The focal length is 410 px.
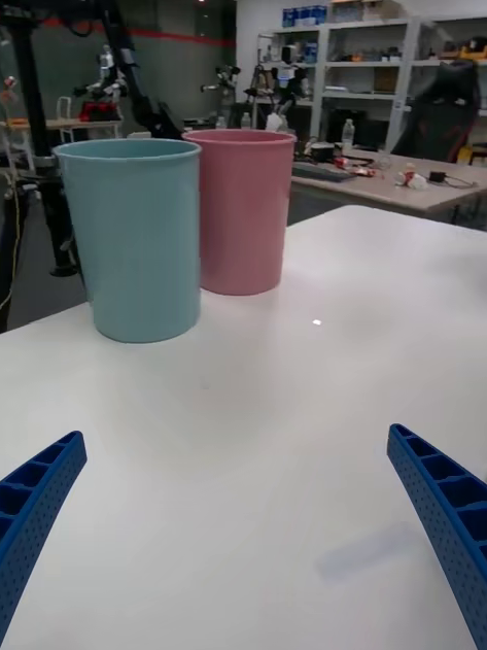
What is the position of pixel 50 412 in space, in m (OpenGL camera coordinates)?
(-0.192, -0.087, -0.400)

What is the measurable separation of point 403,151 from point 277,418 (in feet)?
10.262

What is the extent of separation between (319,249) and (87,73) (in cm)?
714.2

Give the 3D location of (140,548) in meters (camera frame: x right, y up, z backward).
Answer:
(-0.073, -0.158, -0.284)

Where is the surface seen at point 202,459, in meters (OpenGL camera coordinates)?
(-0.036, -0.118, -0.355)

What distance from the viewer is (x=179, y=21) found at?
6.809 meters

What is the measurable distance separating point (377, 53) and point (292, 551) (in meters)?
7.639

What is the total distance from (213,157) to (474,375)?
417mm

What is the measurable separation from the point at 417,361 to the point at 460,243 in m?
0.497

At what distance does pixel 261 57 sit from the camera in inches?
278.11

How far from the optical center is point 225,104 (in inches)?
299.91

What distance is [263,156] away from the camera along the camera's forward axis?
0.528 meters

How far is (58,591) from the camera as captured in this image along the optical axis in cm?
25.8

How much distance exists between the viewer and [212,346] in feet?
1.668

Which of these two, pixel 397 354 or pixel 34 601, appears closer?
pixel 34 601

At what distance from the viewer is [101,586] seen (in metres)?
0.262

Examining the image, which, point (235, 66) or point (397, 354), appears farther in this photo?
point (235, 66)

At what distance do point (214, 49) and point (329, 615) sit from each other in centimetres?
875.6

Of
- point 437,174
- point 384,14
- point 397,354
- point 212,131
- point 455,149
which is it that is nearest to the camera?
point 397,354

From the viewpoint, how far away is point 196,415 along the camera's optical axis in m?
0.402

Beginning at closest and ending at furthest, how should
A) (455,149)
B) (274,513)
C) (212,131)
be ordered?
(274,513) → (212,131) → (455,149)

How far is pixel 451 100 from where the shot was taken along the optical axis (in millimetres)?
2756

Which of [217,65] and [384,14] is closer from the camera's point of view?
[384,14]
